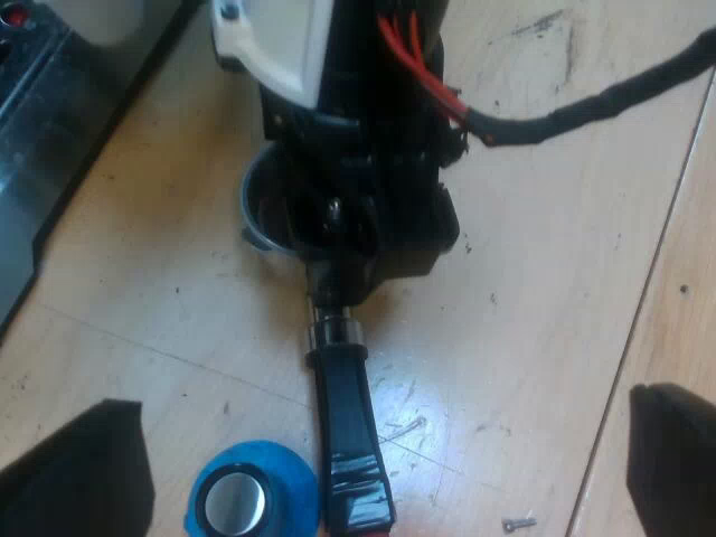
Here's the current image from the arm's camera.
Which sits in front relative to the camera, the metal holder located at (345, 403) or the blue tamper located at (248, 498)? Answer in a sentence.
In the comparison between the metal holder located at (345, 403) and the blue tamper located at (248, 498), the closer to the camera is the blue tamper.

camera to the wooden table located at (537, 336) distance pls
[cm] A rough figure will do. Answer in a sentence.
The wooden table located at (537, 336) is at a depth of 30 centimeters.

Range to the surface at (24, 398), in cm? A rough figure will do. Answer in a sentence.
The distance from the camera to the surface at (24, 398) is 28 centimeters.

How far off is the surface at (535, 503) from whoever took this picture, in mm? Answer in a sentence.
Along the camera's viewing axis, the surface at (535, 503) is 280 millimeters out.

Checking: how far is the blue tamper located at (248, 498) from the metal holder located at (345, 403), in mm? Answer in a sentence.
Measured in 3D, the distance from the blue tamper located at (248, 498) to the metal holder located at (345, 403) is 64 millimeters.

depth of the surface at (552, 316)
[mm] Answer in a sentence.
The camera sees the surface at (552, 316) at a depth of 306 millimeters.

